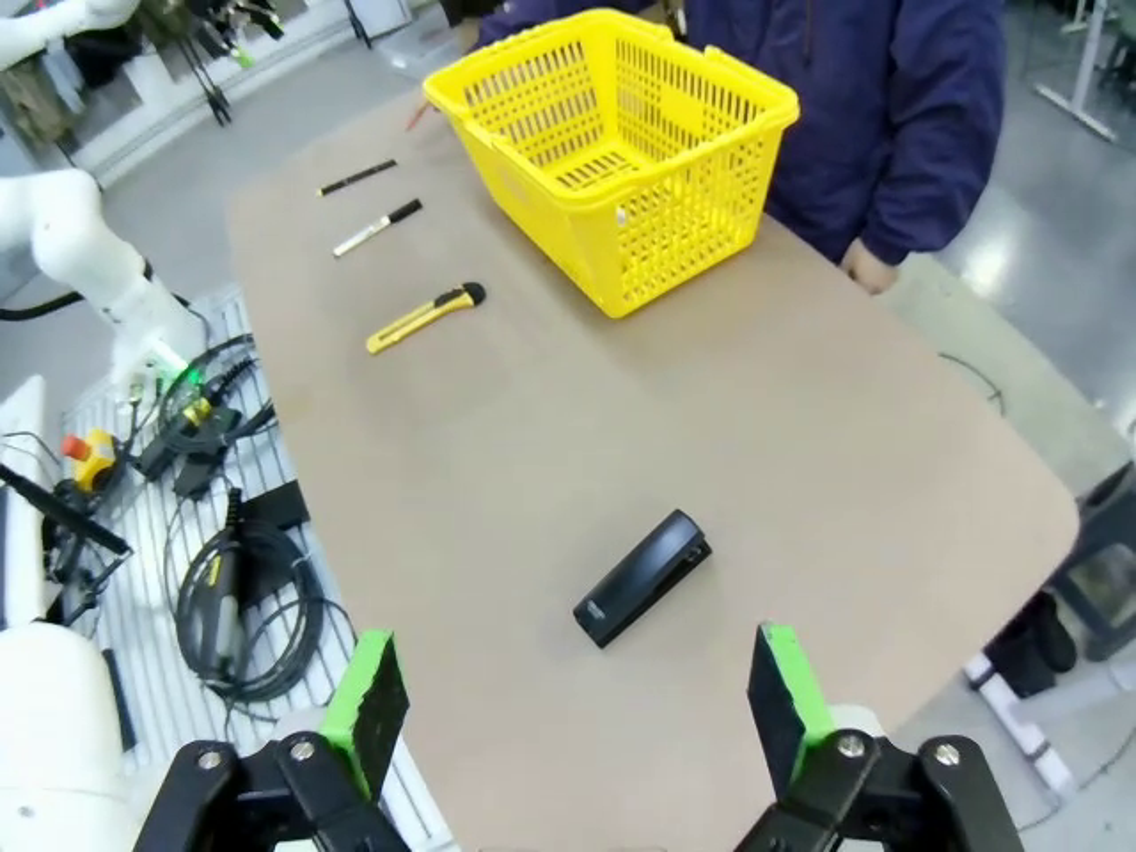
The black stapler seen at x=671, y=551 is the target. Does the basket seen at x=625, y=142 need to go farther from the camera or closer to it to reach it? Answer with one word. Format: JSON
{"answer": "closer"}

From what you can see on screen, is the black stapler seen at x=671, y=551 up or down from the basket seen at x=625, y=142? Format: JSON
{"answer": "down"}

